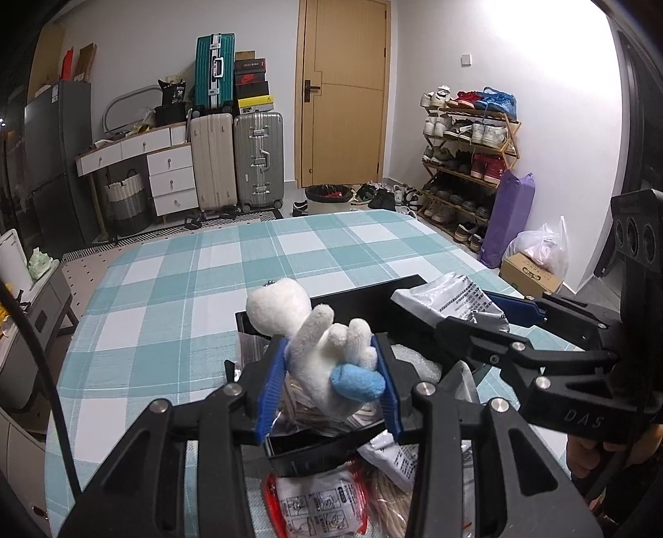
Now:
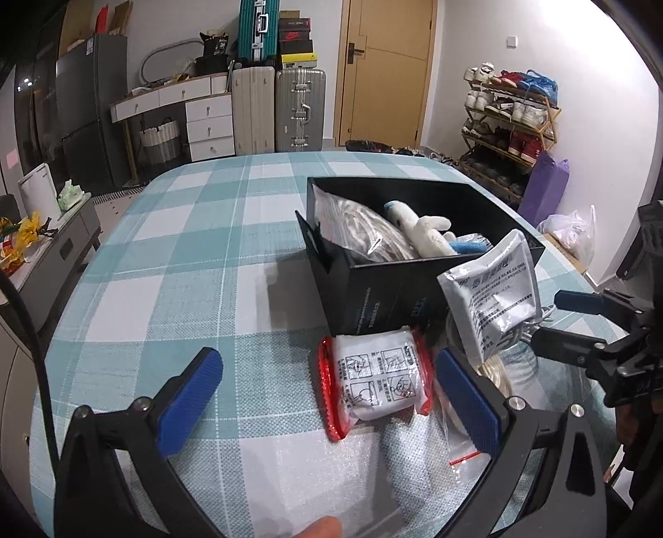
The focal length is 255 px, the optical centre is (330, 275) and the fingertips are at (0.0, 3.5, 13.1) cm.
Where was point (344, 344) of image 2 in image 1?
[285, 487]
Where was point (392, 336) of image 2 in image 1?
[327, 477]
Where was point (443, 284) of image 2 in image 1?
[364, 454]
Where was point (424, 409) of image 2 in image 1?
[360, 532]
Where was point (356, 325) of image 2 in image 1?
[293, 471]
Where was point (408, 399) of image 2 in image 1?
[341, 531]
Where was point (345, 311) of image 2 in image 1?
[280, 466]
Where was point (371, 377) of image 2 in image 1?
[308, 514]
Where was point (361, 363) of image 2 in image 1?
[300, 503]
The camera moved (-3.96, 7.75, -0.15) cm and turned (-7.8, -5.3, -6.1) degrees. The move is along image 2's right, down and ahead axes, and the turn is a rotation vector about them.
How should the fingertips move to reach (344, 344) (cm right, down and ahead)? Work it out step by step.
Same point in image 1: (285, 487)
Lens distortion: too large to triangulate
Estimated depth ≈ 14.3 cm
Right of the camera = (x - centre x) × depth / focal length = (344 - 330) × 14.3 / 255 = 0.8 cm
Down from the camera = (y - centre y) × depth / focal length = (344 - 275) × 14.3 / 255 = 3.9 cm
From the fingertips = (right, down, depth) - fingertips = (0.8, 3.9, 14.3) - (0.0, 3.5, 13.1) = (0.8, 0.4, 1.2) cm
Between the fingers? maybe
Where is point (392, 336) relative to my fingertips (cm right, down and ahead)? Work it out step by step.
Same point in image 1: (327, 477)
Lens distortion: too large to triangulate
Estimated depth ≈ 14.6 cm
Right of the camera ≈ 3.7 cm
Down from the camera ≈ 3.6 cm
From the fingertips = (right, down, depth) - fingertips = (3.7, 3.6, 14.6) - (0.0, 3.5, 13.1) = (3.7, 0.1, 1.5) cm
Between the fingers? maybe
